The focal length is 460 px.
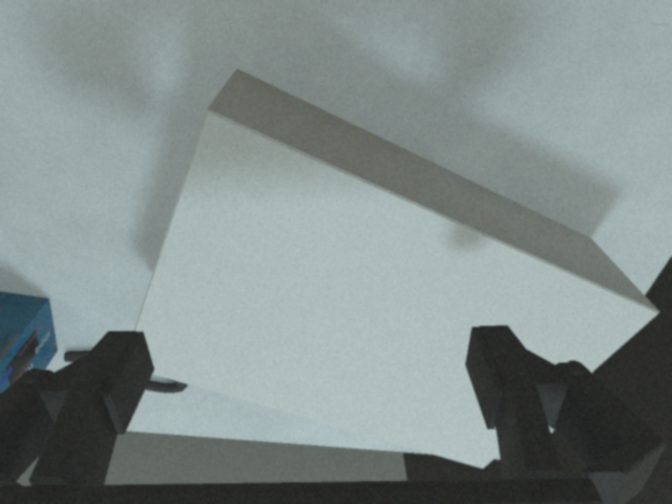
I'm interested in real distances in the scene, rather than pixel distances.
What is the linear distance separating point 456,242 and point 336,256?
46 mm

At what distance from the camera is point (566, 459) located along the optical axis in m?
1.71

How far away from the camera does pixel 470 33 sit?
0.19m

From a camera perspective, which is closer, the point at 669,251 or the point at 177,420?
the point at 669,251

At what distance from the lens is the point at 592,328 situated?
0.20 metres

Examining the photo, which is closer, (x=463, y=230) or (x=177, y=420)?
(x=463, y=230)

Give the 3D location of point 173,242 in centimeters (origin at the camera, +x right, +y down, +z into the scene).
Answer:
(-6.0, -0.4, 17.0)

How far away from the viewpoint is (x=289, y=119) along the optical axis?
0.565 ft

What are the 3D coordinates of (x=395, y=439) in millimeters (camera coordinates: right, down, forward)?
(31, 98, 239)

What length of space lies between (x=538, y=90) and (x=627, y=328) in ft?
0.36

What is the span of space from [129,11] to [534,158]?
188 mm

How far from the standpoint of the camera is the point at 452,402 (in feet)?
0.73

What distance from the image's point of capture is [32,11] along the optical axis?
0.18 m

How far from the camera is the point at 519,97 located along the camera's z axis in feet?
0.67

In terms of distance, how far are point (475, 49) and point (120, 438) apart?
71.5cm

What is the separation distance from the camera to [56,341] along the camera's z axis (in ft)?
0.91

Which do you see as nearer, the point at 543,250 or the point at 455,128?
the point at 543,250
